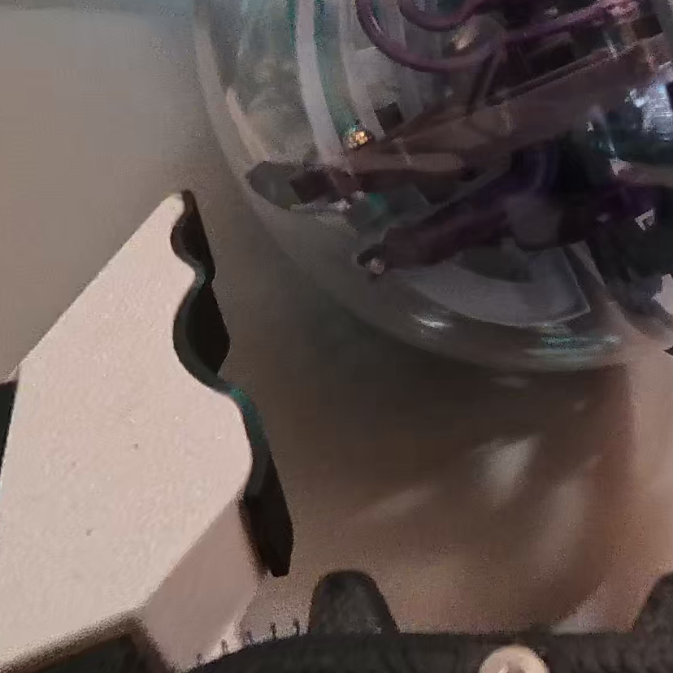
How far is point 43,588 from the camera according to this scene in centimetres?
7.3

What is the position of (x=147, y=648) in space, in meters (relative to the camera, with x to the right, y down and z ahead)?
(-0.015, 0.027, 0.071)

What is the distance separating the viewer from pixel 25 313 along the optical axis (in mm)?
209

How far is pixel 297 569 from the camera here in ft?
0.57

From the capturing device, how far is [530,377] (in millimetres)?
196

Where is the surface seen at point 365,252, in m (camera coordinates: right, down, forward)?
(0.006, -0.016, 0.121)

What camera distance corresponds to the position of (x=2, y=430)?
0.09m

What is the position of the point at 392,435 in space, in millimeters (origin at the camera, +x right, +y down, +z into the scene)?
(17, 26, 188)

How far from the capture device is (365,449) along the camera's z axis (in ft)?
0.61

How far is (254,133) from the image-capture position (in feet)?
0.42

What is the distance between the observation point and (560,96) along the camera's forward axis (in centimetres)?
8.8

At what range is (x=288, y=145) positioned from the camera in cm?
12.1
